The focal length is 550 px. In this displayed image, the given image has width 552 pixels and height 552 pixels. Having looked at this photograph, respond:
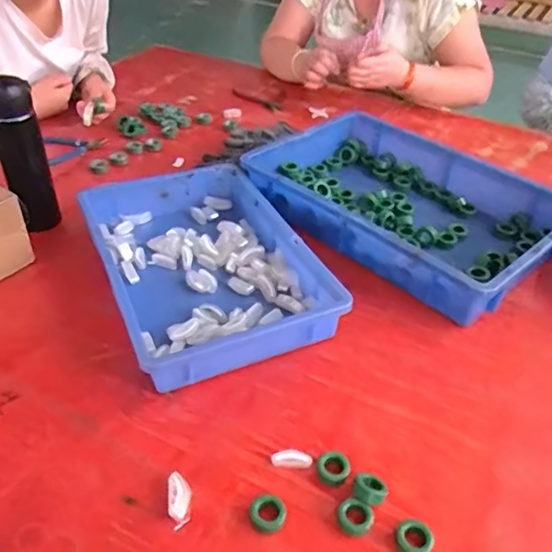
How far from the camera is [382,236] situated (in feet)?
2.324

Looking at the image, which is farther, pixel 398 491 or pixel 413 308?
pixel 413 308

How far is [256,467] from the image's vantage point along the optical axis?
0.521 metres

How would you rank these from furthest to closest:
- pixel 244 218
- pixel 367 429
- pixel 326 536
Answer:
1. pixel 244 218
2. pixel 367 429
3. pixel 326 536

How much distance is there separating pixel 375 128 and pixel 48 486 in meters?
0.784

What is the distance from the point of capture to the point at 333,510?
49.1 cm

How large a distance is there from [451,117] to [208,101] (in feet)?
1.799

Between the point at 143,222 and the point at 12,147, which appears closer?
the point at 12,147

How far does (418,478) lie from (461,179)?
0.540 meters

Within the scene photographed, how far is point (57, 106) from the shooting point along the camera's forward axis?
111.0 cm

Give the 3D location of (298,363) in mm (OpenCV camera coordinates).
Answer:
(25, 98, 619)

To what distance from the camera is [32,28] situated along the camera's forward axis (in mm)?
1023

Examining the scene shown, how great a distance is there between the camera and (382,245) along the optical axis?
71.8cm

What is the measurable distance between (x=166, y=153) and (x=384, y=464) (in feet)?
2.407

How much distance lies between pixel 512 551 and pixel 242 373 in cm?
30.5

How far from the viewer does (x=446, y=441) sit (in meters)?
0.543

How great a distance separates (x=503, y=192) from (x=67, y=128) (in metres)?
0.806

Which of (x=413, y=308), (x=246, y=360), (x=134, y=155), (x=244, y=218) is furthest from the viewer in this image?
(x=134, y=155)

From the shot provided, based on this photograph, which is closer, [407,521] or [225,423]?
[407,521]

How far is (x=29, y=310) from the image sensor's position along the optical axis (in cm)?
68.1

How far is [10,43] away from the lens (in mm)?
1000

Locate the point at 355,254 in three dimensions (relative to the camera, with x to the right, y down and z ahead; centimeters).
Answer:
(10.8, -2.9, 75.5)

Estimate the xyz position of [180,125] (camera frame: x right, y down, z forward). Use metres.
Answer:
(-0.192, -0.302, 1.109)
